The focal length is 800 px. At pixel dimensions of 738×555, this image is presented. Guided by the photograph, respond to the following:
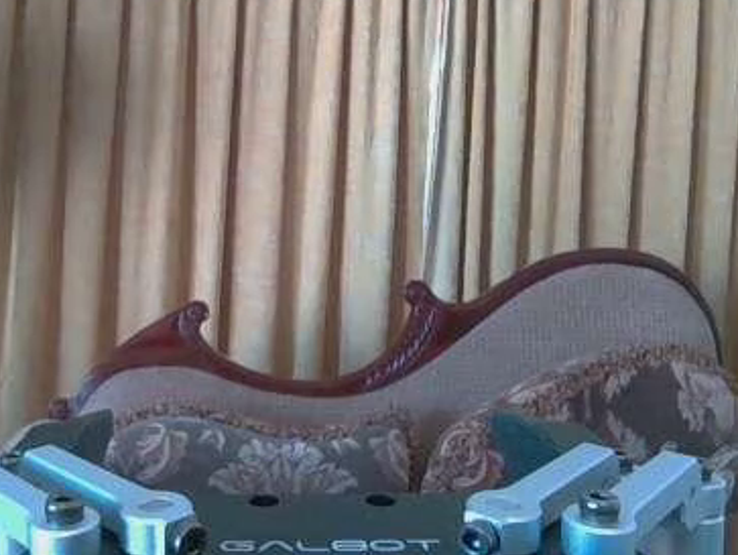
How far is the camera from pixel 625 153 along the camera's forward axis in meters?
2.78

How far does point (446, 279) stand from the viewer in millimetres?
2639

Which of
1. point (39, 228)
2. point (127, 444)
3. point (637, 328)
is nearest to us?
point (127, 444)

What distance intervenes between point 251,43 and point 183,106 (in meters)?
0.29

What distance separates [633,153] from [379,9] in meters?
0.98

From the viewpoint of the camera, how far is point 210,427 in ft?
5.74

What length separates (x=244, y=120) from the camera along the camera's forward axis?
2495 millimetres

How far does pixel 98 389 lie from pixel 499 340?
100.5cm

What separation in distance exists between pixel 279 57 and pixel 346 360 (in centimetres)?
98.7

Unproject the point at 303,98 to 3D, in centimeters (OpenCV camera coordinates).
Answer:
(-20.9, -57.1, 252.9)

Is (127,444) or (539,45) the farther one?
(539,45)

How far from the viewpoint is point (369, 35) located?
2550mm

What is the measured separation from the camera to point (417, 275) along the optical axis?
2615 millimetres

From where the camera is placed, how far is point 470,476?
179.2 cm

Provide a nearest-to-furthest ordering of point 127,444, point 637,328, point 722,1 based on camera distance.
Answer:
point 127,444 → point 637,328 → point 722,1

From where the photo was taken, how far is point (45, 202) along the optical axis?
7.911 ft

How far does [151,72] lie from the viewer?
2440 millimetres

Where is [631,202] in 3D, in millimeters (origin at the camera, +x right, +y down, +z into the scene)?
(864, -255, 2794)

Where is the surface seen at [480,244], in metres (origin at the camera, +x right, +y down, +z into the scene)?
(0.358, -0.109, 2.693)

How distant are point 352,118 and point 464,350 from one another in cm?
88.2

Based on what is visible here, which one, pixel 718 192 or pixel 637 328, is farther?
pixel 718 192

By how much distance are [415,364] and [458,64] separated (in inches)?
42.00

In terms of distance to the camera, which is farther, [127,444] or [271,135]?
[271,135]
